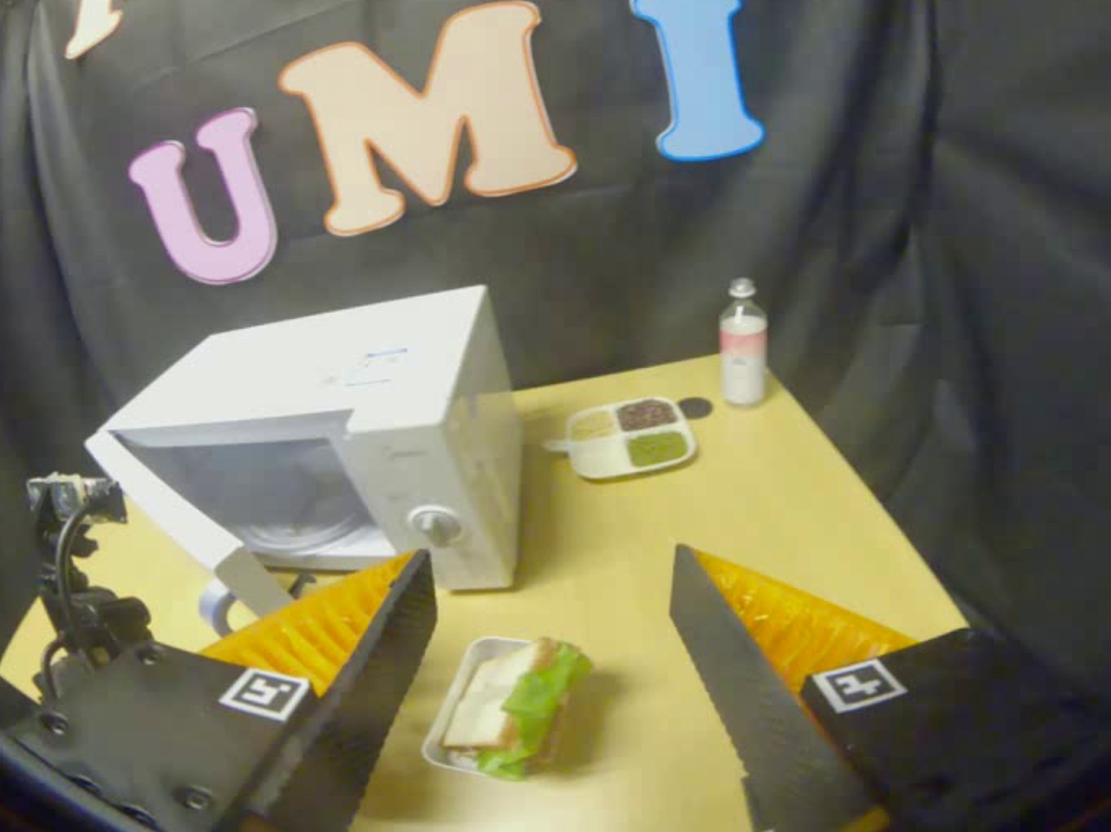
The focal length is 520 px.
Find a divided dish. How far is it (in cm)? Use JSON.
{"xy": [627, 438], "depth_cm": 65.2}
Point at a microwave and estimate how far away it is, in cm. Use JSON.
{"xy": [354, 443], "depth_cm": 36.5}
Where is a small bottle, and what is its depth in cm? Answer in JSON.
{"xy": [742, 344], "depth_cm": 63.5}
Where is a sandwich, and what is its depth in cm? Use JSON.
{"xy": [509, 702], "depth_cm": 25.2}
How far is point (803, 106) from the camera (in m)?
0.617
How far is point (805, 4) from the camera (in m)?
0.540
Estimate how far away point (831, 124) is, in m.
0.623
